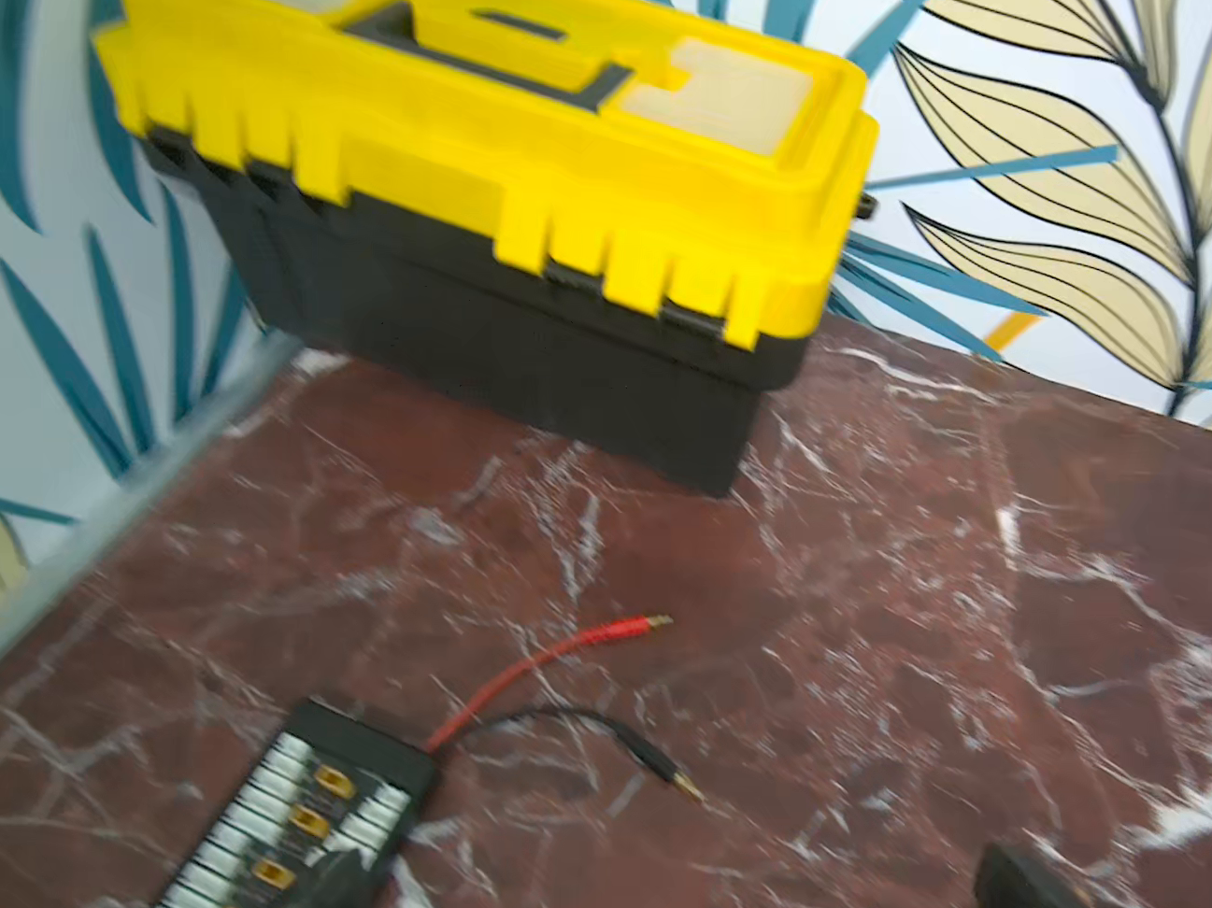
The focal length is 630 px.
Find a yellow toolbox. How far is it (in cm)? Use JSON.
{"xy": [503, 153], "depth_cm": 26.1}
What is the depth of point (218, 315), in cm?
42.2
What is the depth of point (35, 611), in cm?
29.1
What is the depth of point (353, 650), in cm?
30.0
